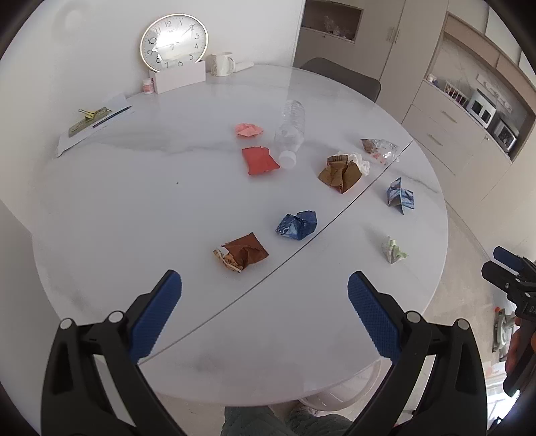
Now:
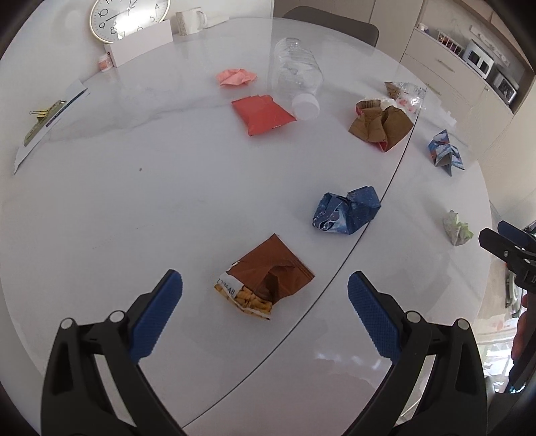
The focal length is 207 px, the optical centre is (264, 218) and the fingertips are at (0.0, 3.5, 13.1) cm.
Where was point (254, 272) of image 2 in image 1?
[236, 246]
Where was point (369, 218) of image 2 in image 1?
[312, 231]
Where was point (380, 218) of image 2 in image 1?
[325, 235]
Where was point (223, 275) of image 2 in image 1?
[219, 247]
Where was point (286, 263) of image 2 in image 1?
[255, 247]
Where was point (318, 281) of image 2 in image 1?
[272, 261]
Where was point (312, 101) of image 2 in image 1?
[292, 156]
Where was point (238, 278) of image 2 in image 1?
[227, 248]
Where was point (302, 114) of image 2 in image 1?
[283, 164]
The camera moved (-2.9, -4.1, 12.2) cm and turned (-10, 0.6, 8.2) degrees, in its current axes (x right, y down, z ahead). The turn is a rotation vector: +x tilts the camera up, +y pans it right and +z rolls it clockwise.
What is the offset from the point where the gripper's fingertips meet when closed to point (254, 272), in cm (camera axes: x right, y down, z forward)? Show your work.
Match in image 1: (236, 246)
Lens distortion: small
Without the rotation = (236, 246) rotated by (10, -0.6, -8.2) degrees = (236, 214)
Parallax in y = 214 − 272 = -58 px
Pixels from centre = 214 − 218 = -4 px
Depth = (focal length × move down − pixels from centre × move ahead) ÷ parallax = (207 × (-4.1) − (-4) × 12.2) ÷ (-58) = (-848.7 − (-48.8)) ÷ (-58) = -799.9 ÷ (-58) = 13.8 cm
Right of the camera = (x − centre x) × depth ÷ focal length = (254 − 264) × 13.8 ÷ 207 = -0.7 cm
Down from the camera = (y − centre y) × depth ÷ focal length = (272 − 218) × 13.8 ÷ 207 = 3.6 cm
Offset = (right, down, depth) − fingertips = (-0.7, 3.6, 13.8) − (0.0, 3.5, 13.1) = (-0.7, 0.1, 0.7) cm
Between the fingers? maybe
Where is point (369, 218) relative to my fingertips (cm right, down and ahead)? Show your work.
Match in image 1: (312, 231)
Lens distortion: too large to triangulate
Depth ≈ 16.2 cm
Right of the camera ≈ 9.1 cm
Down from the camera ≈ 0.0 cm
Offset = (right, down, depth) − fingertips = (9.1, 0.0, 16.2) − (0.0, 3.5, 13.1) = (9.1, -3.5, 3.1) cm
Between the fingers? no
